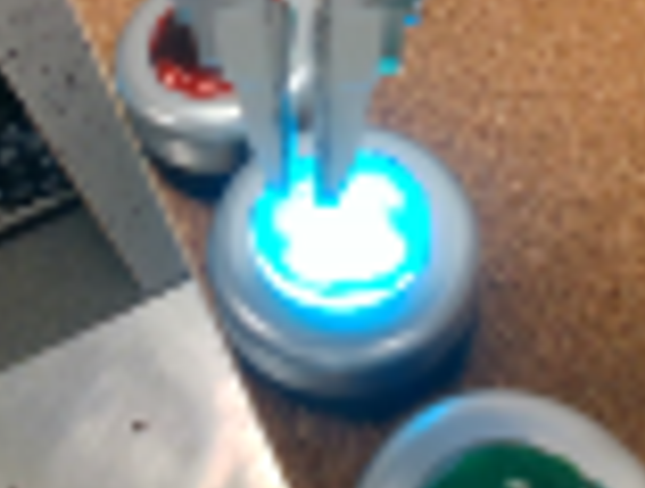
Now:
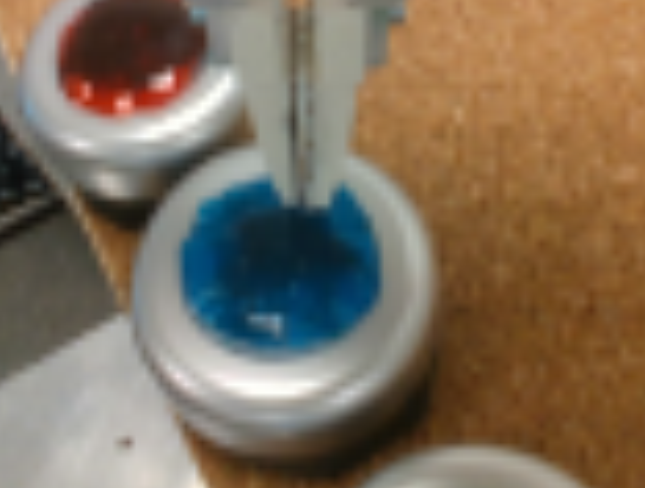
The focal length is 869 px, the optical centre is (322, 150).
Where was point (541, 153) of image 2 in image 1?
[575, 154]
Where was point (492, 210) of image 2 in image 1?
[527, 202]
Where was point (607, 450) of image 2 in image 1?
[622, 415]
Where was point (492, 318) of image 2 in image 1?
[523, 296]
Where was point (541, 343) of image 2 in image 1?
[567, 319]
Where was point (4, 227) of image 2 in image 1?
[21, 220]
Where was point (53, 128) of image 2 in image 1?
[145, 103]
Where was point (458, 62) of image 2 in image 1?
[502, 69]
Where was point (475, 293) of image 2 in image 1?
[509, 273]
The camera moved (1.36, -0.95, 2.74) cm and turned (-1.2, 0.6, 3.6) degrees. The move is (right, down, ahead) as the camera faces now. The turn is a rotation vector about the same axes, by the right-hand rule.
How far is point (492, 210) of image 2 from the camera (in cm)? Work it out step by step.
Same point in image 1: (527, 202)
Lens distortion: small
Corrected for the turn = (527, 202) rotated by (1.2, -0.6, -3.6) degrees = (520, 171)
Shift in y = 171 - 210 = -39 px
Pixels from centre = 171 - 150 = 21 px
Depth = (focal length × move down - pixels from centre × move ahead) / shift = (869 × (-0.95) - 21 × 2.74) / (-39) = (-825.55 - 57.54) / (-39) = -883.09 / (-39) = 22.6 cm
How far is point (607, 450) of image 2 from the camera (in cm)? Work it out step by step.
Same point in image 1: (622, 415)
Lens distortion: small
Corrected for the turn = (622, 415) rotated by (1.2, -0.6, -3.6) degrees = (625, 375)
Shift in y = 375 - 450 = -75 px
Pixels from centre = 375 - 150 = 225 px
Depth = (focal length × move down - pixels from centre × move ahead) / shift = (869 × (-0.95) - 225 × 2.74) / (-75) = (-825.55 - 616.5) / (-75) = -1442.05 / (-75) = 19.2 cm
